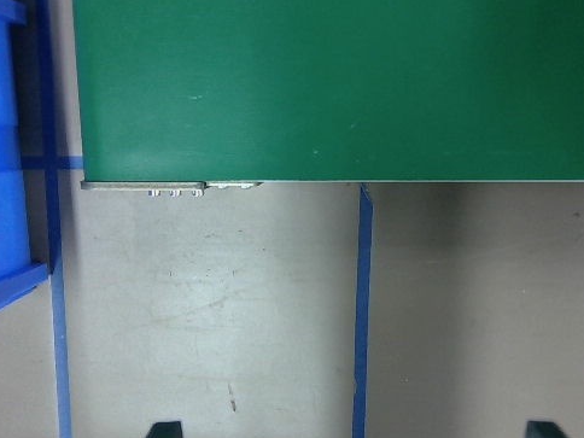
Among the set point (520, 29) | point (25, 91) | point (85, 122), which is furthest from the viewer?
point (25, 91)

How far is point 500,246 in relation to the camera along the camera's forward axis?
0.42 meters

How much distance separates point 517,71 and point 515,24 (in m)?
0.03

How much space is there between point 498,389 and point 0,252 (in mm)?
387

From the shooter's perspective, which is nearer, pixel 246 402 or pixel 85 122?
pixel 85 122

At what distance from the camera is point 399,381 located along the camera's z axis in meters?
0.44

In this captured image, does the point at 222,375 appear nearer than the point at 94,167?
No

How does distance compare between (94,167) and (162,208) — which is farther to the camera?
(162,208)

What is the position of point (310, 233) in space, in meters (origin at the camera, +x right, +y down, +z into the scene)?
(0.014, 0.011, 0.430)

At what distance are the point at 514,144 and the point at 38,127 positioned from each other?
0.34m

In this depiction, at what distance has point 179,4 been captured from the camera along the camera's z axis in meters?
0.34

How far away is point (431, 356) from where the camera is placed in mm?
438

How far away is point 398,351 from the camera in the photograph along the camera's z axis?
43.9 centimetres

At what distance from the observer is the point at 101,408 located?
458 mm

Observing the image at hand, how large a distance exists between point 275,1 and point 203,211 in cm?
16.5

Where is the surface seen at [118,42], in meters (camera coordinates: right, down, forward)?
(-0.105, -0.107, 0.349)

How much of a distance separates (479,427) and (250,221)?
24.9cm

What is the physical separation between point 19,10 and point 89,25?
9.4 centimetres

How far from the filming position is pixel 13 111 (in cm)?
41.9

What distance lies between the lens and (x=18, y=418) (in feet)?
1.52

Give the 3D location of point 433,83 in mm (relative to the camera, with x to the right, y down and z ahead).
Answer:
(87, -83, 342)

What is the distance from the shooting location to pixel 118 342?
17.70 inches

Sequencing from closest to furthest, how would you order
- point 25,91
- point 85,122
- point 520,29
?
point 520,29 → point 85,122 → point 25,91
